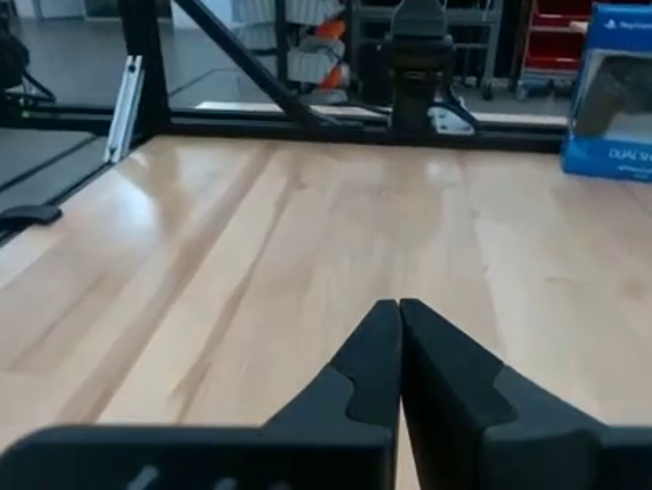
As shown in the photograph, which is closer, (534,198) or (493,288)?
(493,288)

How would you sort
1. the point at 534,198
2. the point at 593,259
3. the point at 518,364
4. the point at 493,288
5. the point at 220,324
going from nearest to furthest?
1. the point at 518,364
2. the point at 220,324
3. the point at 493,288
4. the point at 593,259
5. the point at 534,198

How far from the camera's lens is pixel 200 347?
0.342m

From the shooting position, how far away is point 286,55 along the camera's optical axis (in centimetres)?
243.0

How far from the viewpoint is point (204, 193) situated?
1.806 feet

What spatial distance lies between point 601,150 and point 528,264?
0.239 meters

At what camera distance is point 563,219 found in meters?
0.494

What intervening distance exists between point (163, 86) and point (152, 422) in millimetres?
527

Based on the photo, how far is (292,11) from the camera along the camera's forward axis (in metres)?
2.330

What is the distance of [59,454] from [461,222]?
47.7cm

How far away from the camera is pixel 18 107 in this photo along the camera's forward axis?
74.0 centimetres

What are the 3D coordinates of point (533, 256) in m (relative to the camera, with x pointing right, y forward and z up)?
(0.177, 0.436, -0.009)

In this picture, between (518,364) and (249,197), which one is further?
(249,197)

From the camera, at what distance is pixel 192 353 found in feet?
1.101

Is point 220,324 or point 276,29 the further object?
point 276,29

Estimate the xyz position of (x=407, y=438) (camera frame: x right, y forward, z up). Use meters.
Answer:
(0.042, 0.264, -0.098)

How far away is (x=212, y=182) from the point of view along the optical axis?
0.577 meters

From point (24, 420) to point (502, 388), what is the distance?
303mm

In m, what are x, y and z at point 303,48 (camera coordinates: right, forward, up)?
(-0.105, 2.476, 0.947)

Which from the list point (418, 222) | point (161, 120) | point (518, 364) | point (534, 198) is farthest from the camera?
point (161, 120)

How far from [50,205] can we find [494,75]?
3.656 m

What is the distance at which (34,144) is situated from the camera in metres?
0.700
